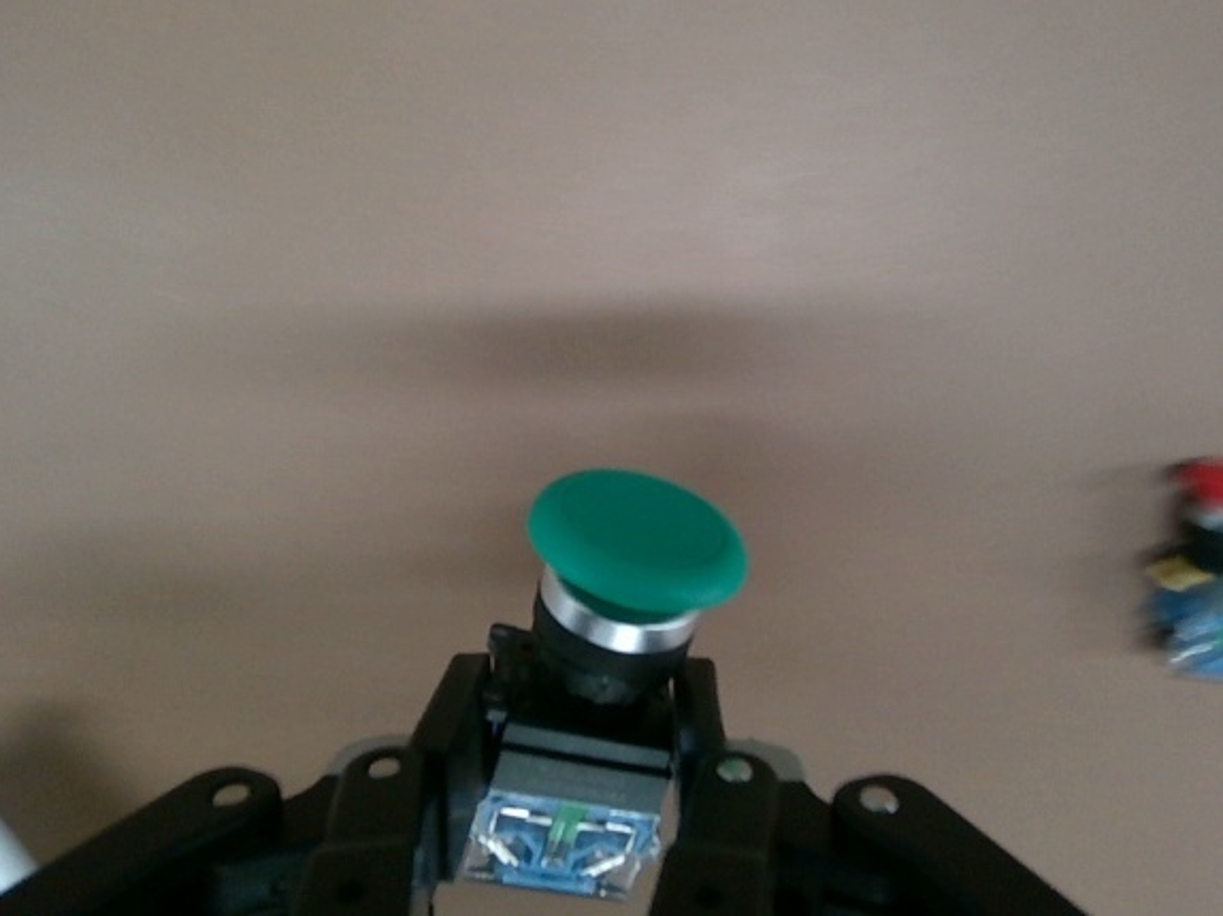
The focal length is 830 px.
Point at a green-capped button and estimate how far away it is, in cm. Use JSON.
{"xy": [627, 537], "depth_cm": 13.8}
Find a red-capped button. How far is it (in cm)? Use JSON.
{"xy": [1219, 480], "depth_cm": 30.1}
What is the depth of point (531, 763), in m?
0.139
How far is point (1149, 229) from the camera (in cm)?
30.4
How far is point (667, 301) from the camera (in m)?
0.320
